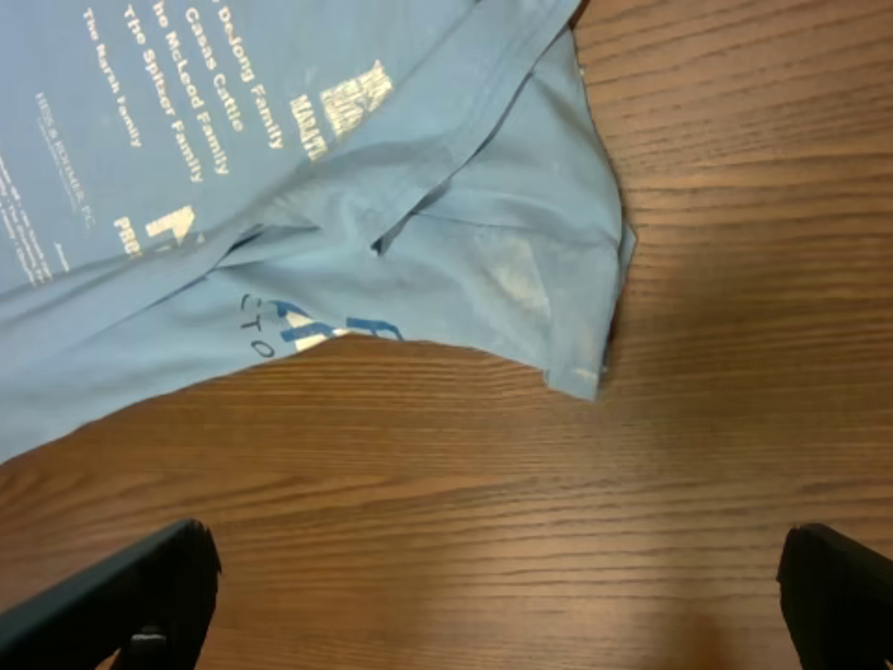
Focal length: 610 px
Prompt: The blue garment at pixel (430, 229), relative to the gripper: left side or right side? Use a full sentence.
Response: To line up with the blue garment at pixel (430, 229), the gripper must shift left.

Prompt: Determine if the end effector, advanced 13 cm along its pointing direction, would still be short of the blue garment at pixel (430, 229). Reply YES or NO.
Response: YES

